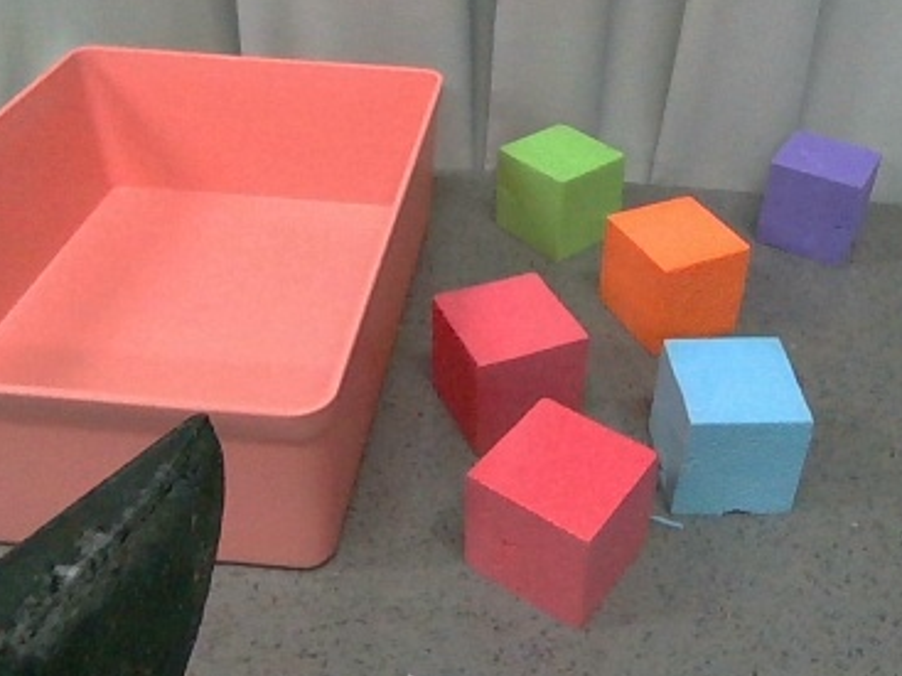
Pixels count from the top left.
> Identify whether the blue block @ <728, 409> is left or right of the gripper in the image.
right
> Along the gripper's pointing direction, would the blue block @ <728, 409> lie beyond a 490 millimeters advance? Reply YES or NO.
NO
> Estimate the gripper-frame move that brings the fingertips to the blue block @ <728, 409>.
right 77 millimeters; down 204 millimeters; forward 270 millimeters
